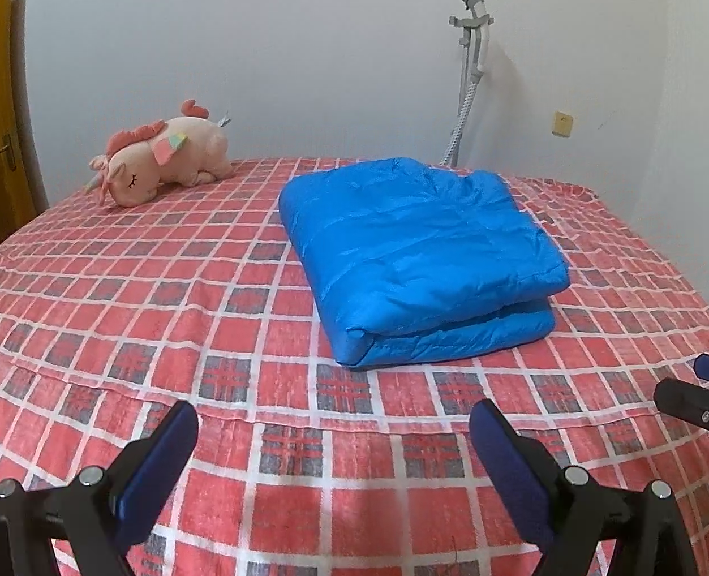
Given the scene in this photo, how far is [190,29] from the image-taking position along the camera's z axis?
0.891 meters

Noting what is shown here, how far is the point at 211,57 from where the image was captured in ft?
3.173

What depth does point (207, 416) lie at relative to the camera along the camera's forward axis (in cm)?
22.4

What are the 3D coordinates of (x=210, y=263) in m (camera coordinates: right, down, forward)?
(-0.172, -0.031, 0.394)

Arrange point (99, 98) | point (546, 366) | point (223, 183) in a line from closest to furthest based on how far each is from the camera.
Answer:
point (546, 366) < point (223, 183) < point (99, 98)

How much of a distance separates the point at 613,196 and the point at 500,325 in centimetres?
147.6

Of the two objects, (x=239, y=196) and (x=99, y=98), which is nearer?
(x=239, y=196)

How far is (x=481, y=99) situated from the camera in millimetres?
1066

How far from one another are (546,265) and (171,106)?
1341 millimetres

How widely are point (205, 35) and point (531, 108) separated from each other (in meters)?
1.210

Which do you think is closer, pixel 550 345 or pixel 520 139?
pixel 550 345

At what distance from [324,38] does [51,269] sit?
1061 millimetres

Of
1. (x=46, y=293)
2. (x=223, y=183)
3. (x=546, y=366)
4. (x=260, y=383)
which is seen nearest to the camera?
(x=260, y=383)

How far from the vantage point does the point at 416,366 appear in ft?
0.928

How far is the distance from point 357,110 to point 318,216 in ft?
3.073

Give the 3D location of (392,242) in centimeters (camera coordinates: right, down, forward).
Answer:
(3.2, -3.8, 28.7)

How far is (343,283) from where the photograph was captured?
10.42 inches

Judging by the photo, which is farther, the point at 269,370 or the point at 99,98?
the point at 99,98

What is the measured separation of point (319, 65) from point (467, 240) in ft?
3.413

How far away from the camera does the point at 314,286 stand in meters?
0.306

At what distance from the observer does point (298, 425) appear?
226 mm

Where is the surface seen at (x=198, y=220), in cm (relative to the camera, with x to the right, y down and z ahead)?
(-24.3, -10.9, 50.1)

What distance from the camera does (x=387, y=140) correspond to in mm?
1162
